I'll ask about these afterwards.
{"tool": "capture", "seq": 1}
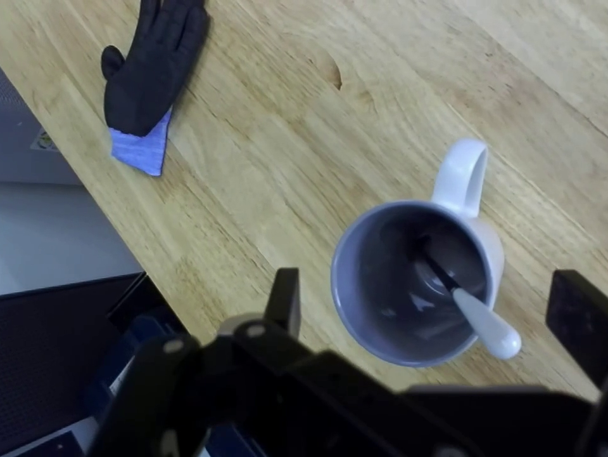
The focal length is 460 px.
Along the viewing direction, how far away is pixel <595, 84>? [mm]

Pixel <595, 84> sits about 290 millimeters away.

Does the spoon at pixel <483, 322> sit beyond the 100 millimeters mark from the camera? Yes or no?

Yes.

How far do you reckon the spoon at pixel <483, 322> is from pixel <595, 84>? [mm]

Estimated: 203 millimeters.

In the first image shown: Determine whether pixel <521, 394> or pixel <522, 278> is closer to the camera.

Closer: pixel <521, 394>

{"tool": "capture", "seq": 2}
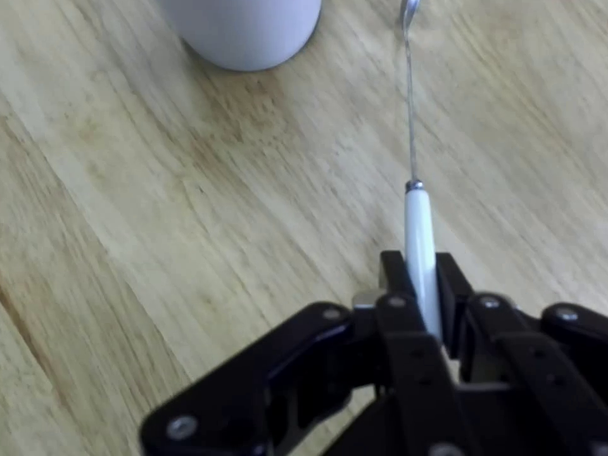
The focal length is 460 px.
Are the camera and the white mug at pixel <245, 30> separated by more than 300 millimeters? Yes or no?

No.

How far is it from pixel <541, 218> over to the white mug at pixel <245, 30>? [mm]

Estimated: 151 millimeters.

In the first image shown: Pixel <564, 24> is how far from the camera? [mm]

Roughly 297 millimeters.

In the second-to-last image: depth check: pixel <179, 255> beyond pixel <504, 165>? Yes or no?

Yes.

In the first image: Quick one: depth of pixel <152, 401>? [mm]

Around 92 millimeters.

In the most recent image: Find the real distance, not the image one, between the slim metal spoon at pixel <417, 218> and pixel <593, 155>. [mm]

The distance is about 101 millimeters.

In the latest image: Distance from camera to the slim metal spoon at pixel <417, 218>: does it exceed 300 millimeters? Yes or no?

No.

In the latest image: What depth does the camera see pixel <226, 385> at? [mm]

Pixel <226, 385> sits about 95 millimeters away.

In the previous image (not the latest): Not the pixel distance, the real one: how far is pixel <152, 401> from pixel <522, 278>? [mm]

That's roughly 290 millimeters.

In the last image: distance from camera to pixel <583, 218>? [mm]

Pixel <583, 218> sits about 204 millimeters away.

